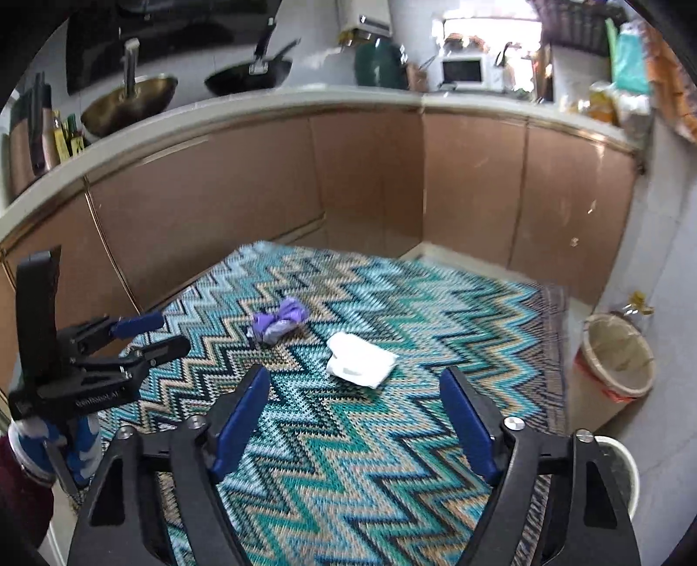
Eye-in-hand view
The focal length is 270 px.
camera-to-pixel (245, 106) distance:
445 millimeters
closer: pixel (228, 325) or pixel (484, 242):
pixel (228, 325)
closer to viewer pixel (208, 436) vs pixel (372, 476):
pixel (208, 436)
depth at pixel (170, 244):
463 millimeters
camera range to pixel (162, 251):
452 millimeters
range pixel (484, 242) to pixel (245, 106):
1025 millimeters
